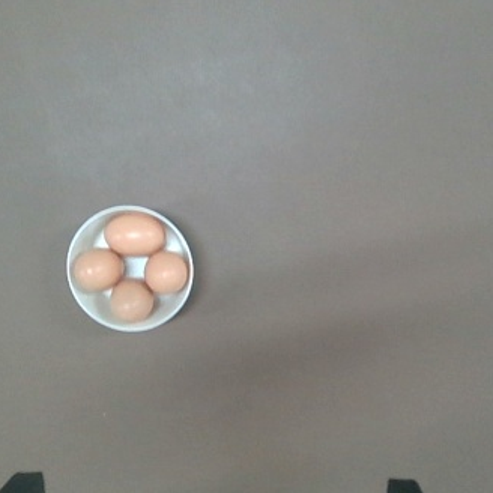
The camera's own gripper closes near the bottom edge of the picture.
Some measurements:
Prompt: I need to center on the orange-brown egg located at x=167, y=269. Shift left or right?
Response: left

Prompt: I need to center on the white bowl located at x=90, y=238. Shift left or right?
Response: left

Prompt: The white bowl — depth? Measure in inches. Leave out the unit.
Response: 22.4

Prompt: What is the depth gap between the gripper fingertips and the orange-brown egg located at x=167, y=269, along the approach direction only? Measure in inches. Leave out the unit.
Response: 15.4

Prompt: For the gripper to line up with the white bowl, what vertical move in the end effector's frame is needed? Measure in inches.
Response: up 2.0

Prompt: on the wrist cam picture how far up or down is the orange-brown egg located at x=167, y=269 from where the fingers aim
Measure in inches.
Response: up 0.9

